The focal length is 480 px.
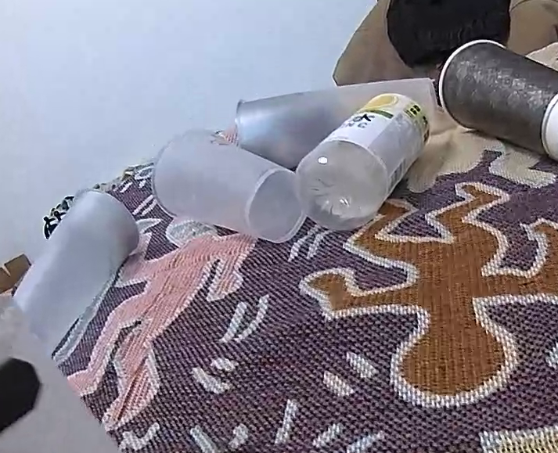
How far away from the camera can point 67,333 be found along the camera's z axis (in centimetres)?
40.0

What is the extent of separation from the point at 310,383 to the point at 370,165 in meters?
0.156

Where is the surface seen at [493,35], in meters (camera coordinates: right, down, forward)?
(0.379, -0.397, 0.825)

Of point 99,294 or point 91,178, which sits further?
point 91,178

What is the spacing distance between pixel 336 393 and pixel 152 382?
0.125 metres

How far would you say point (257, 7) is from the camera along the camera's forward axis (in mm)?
1689

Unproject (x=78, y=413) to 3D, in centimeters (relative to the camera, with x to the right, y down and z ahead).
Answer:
(-7.6, 6.1, 15.5)

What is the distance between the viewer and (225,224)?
40.4cm

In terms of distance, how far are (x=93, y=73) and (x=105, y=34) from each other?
180mm

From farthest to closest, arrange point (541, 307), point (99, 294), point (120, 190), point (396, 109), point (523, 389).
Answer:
point (120, 190)
point (99, 294)
point (396, 109)
point (541, 307)
point (523, 389)

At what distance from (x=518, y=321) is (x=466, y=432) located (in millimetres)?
68

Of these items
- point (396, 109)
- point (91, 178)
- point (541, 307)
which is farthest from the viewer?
point (91, 178)

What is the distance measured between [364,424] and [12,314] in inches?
5.85

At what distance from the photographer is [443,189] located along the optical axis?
1.117 ft

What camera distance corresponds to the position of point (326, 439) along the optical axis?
7.51 inches

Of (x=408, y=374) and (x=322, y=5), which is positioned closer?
(x=408, y=374)

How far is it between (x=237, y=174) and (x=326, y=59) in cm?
150.1

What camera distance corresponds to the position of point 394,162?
33.4 centimetres

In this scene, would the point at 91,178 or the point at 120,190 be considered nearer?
the point at 120,190

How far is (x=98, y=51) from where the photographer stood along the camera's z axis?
6.175 feet

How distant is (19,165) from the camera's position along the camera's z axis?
2.256 metres

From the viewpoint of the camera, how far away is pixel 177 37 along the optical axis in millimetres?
1803

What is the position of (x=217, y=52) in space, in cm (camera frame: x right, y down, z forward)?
(-27.1, -69.2, 180.9)
